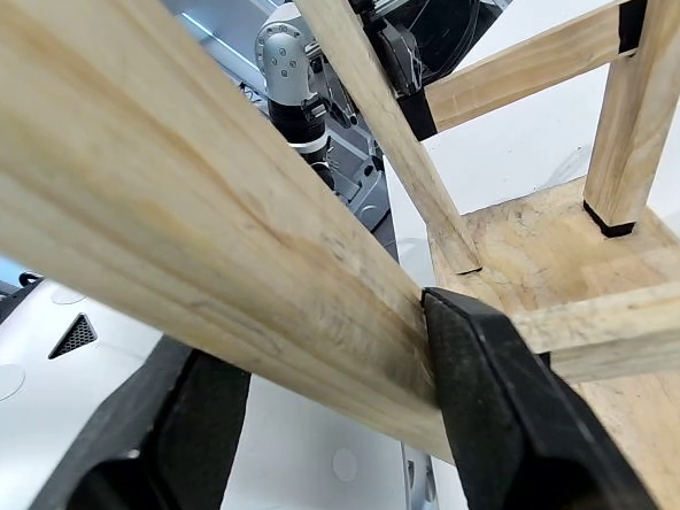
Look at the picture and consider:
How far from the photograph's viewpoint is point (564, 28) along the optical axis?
0.565 feet

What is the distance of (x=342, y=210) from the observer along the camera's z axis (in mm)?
83

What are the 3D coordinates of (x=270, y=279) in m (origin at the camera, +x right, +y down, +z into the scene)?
(-0.012, 0.004, 0.060)

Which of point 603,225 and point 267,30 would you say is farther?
point 267,30

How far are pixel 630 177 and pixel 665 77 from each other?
0.053m

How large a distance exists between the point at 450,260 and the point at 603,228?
10.0 centimetres

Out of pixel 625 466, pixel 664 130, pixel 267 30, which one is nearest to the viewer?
pixel 625 466

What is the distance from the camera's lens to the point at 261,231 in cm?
6.1

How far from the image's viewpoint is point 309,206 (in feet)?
0.239

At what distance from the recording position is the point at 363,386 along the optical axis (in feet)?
0.248

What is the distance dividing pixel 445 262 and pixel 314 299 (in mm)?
193

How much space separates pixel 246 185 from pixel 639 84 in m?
0.208

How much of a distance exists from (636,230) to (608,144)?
2.45 inches

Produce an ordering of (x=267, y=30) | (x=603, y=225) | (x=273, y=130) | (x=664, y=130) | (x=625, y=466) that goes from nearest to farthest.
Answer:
(x=625, y=466) < (x=273, y=130) < (x=664, y=130) < (x=603, y=225) < (x=267, y=30)

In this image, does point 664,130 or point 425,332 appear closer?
point 425,332

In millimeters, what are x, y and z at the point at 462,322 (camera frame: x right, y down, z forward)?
(25, 14, 71)

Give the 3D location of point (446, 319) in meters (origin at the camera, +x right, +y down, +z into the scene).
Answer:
(0.024, 0.015, 0.078)

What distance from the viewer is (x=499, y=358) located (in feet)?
0.196

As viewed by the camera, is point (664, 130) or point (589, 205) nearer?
point (664, 130)

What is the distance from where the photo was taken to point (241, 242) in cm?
5.9

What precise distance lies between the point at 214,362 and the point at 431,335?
53mm

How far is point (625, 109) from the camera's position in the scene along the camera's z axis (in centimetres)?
18.4

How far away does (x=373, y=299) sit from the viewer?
7.9cm
